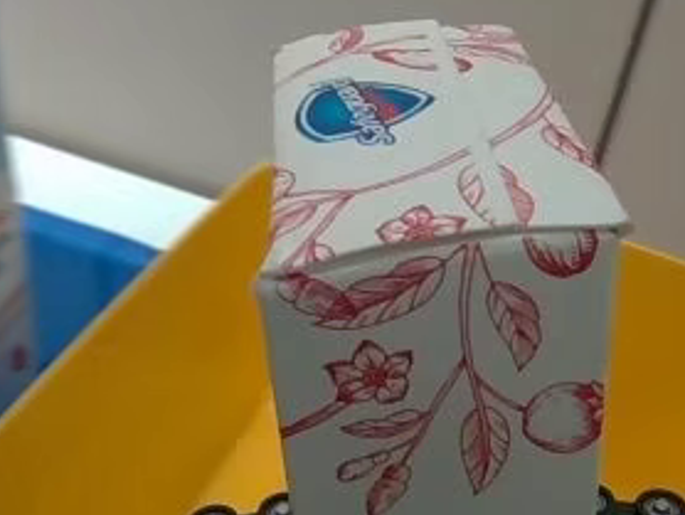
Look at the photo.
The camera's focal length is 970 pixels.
**what is distance of the carton near <432, 324> to the camera
In millimetres, please.**
98mm

**The point at <8, 20> vs the point at <644, 62>: is the first one nearer the camera? Reply YES or NO.**
NO

**Estimate how far from the lens the point at <62, 176> is. In millimetres, please.**
550mm

**For the point at <597, 267> and the point at <168, 311>, which is farther from the camera?**
the point at <168, 311>

